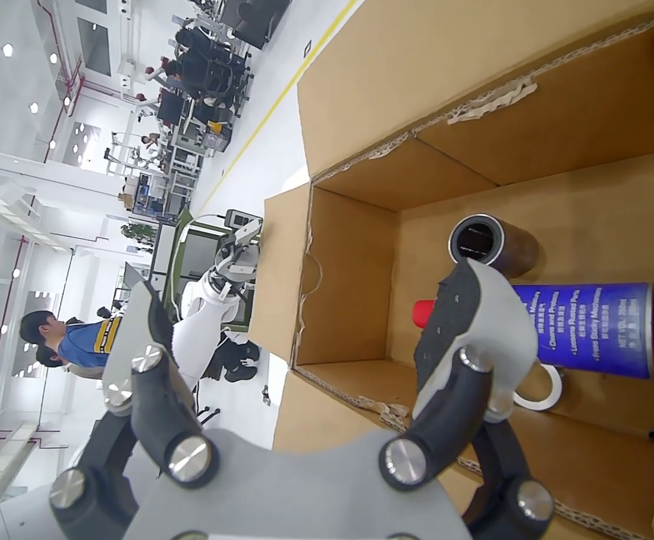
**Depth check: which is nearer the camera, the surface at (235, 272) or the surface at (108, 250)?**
The surface at (235, 272) is closest.

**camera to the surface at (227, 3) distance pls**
310.4 cm or so.

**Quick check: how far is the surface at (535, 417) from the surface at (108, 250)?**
Around 672.2 cm, point to point.

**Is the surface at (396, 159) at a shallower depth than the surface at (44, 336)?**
Yes.

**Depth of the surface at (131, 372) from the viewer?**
Somewhere near 7.5 cm.

